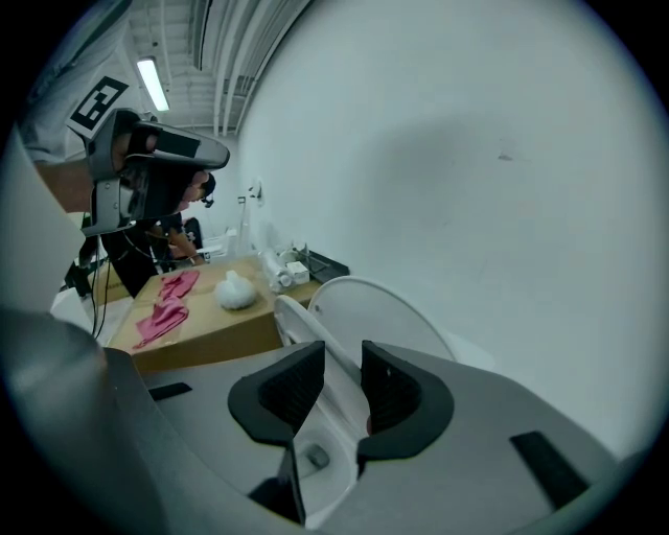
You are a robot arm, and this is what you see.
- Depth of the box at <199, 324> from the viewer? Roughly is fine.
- 31 centimetres from the camera.
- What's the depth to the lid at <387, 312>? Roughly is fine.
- Around 16 centimetres.
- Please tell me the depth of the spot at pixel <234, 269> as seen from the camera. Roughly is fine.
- Approximately 65 centimetres.
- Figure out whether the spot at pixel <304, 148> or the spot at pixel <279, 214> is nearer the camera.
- Should be the spot at pixel <304, 148>.
